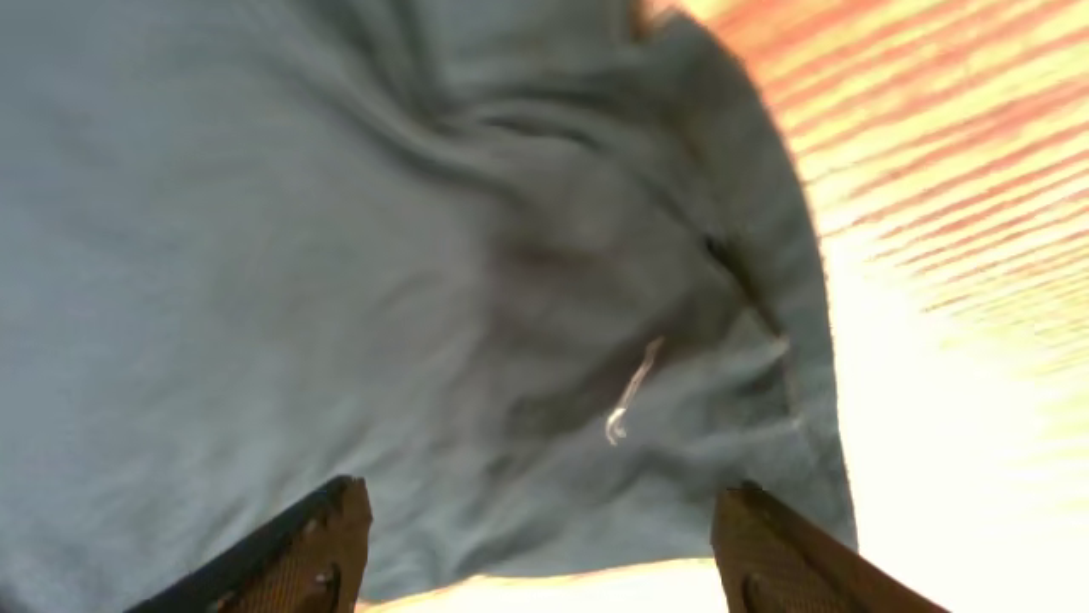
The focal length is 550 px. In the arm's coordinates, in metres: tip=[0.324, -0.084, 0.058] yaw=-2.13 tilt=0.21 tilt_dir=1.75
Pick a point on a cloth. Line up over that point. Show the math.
Cloth: pixel (376, 211)
Spot straight below the gripper: (579, 302)
Gap right in the picture ≈ -0.055 m
Gap up in the picture ≈ 0.022 m
Picture right, in the arm's axes = (cos(yaw), sin(yaw)) = (cos(-2.13), sin(-2.13)) = (-0.531, -0.848)
Picture up, in the arm's axes = (-sin(yaw), cos(yaw)) = (0.848, -0.531)
Move = gap right · picture right + gap up · picture up = -0.055 · (-0.531, -0.848) + 0.022 · (0.848, -0.531) = (0.048, 0.035) m
Goal = tip + move = (0.324, -0.084) + (0.048, 0.035) = (0.372, -0.049) m
Length of the move = √(0.048² + 0.035²) = 0.059 m
Already lined up (within 0.02 m)? 0.059 ≥ 0.02, so no
